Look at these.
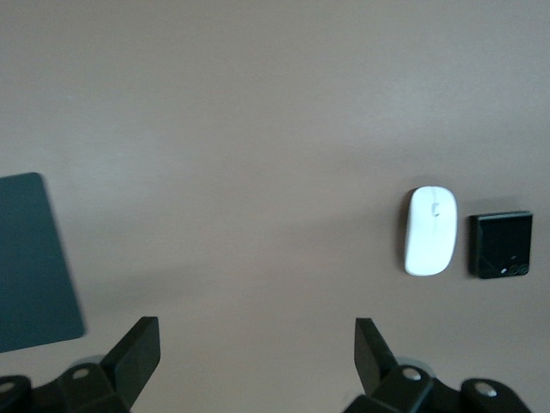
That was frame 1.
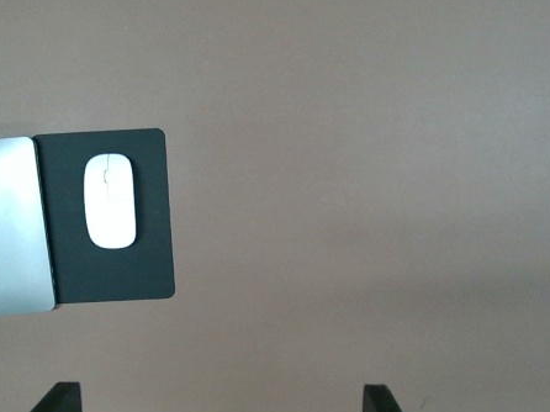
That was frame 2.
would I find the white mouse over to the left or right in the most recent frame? left
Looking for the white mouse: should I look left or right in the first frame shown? right
